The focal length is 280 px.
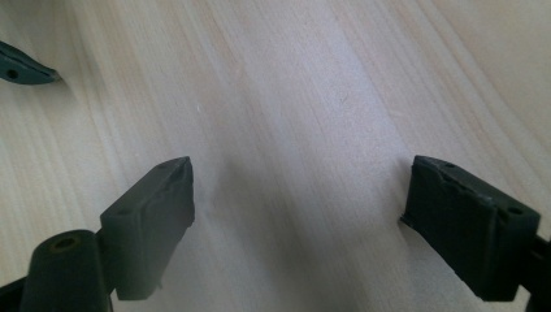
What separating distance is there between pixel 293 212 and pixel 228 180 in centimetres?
2.9

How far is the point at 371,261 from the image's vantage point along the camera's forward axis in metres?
0.10

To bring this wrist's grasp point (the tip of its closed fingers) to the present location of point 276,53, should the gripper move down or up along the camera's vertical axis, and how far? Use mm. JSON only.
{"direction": "up", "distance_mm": 50}

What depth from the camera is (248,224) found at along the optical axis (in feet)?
0.36

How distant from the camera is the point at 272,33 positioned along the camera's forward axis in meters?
0.12

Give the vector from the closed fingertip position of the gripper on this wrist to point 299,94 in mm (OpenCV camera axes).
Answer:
(1, -33, 1)

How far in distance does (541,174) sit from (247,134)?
10.8 centimetres

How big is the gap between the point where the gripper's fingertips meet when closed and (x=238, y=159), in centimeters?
2.4

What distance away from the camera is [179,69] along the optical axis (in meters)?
0.12

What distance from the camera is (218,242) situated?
11.0 centimetres

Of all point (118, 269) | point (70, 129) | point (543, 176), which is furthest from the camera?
point (70, 129)

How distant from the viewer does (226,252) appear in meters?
0.11

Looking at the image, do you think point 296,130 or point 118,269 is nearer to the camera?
point 118,269

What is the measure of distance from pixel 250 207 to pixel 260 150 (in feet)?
0.07

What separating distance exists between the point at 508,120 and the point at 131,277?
0.13m

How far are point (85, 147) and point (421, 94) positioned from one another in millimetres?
140

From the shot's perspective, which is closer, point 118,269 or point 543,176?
point 118,269

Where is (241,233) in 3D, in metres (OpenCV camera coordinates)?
(-0.013, 0.030, 0.110)

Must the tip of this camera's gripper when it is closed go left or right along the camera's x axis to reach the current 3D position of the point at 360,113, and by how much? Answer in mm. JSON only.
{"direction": "right", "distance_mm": 24}

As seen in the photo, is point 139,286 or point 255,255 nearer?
point 139,286

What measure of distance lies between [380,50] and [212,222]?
95 mm

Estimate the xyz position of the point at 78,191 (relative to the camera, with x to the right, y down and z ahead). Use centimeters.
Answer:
(-8.3, 1.5, 11.8)

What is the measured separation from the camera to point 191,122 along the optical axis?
0.382 ft

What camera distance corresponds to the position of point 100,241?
0.206 ft

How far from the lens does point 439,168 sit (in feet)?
0.25

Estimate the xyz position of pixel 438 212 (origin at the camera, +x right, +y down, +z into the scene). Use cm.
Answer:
(4.5, 1.5, 7.6)

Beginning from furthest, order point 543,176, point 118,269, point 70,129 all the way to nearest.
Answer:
1. point 70,129
2. point 543,176
3. point 118,269
